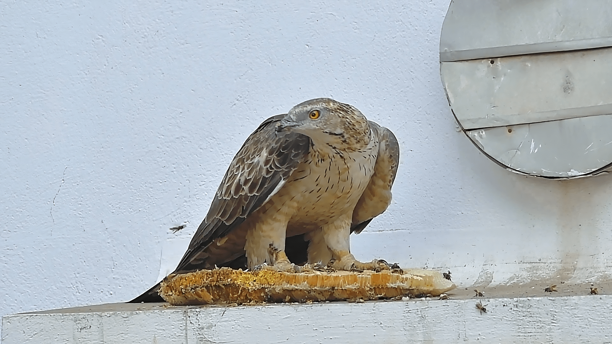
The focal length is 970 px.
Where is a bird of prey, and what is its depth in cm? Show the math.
Location: (297, 193)
Endpoints: (132, 302), (389, 131)
Span in pixels = √((389 - 132)² + (302 - 131)²) = 309 px
Real span ≈ 42.0 cm
Distance = focal length × real span / span in pixels = 970 × 42.0 / 309 = 131.8 cm
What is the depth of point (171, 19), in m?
1.822
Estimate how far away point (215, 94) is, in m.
1.794
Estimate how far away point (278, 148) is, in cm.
130.0
